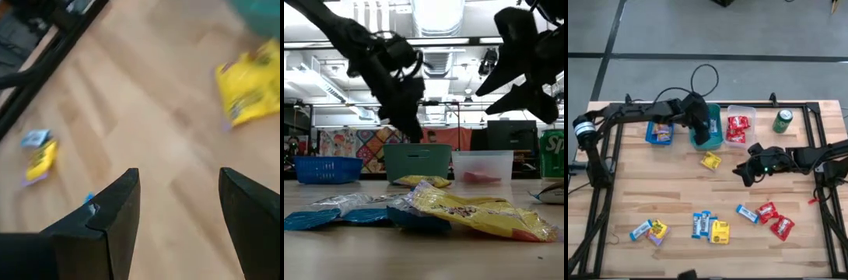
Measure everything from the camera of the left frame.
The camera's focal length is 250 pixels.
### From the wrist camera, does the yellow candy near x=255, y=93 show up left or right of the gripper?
Right, that's it.

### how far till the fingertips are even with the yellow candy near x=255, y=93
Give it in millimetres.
About 131 millimetres, forward only.

